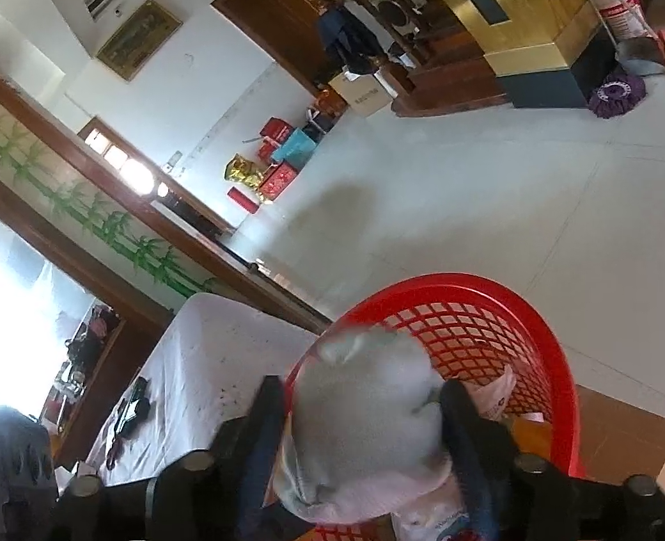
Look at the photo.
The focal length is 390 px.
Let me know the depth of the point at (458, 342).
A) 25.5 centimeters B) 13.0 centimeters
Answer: A
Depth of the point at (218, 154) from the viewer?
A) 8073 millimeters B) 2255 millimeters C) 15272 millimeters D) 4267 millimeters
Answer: D
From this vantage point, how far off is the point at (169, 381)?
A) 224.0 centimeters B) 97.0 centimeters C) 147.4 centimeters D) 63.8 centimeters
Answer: D
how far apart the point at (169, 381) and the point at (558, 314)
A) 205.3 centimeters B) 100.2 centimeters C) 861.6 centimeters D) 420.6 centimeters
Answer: B
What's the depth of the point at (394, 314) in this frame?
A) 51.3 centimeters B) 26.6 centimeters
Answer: B
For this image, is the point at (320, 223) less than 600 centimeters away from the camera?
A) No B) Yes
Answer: B
